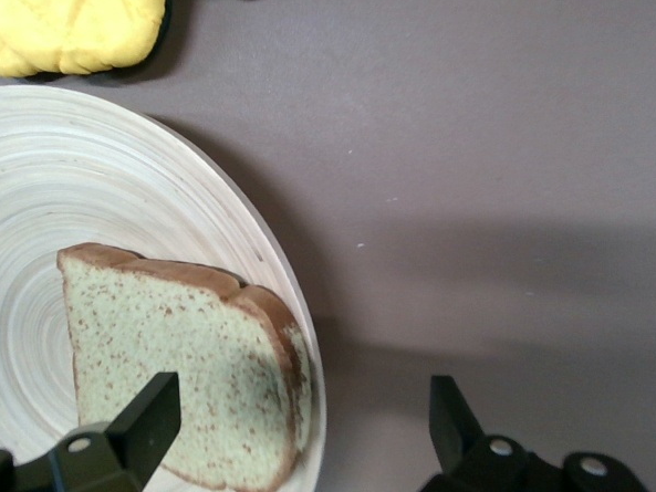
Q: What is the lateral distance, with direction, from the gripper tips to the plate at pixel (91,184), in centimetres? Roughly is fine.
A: My estimate is 12 centimetres left.
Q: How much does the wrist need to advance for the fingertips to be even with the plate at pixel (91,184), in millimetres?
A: Approximately 66 millimetres.
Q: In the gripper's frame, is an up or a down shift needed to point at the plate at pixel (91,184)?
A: You'd move up.
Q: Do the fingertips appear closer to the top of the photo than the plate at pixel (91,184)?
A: No.
